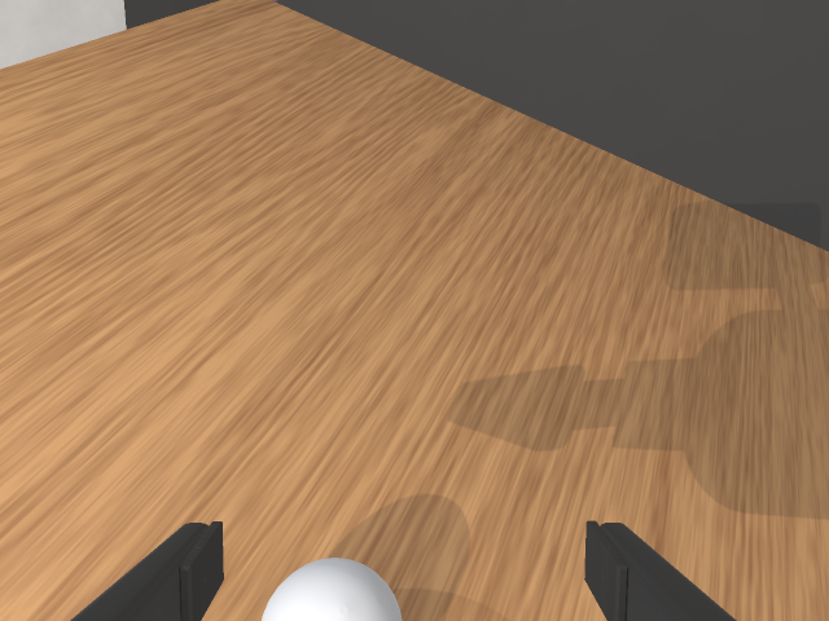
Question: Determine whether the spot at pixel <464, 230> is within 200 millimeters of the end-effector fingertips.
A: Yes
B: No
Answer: B: No

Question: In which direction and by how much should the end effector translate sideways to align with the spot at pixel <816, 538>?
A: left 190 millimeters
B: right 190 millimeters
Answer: B: right 190 millimeters

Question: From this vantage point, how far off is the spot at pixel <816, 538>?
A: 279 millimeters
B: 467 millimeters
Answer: A: 279 millimeters

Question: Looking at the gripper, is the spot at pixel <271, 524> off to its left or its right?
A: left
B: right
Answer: A: left

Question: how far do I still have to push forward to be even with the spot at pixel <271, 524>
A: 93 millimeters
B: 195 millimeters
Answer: A: 93 millimeters

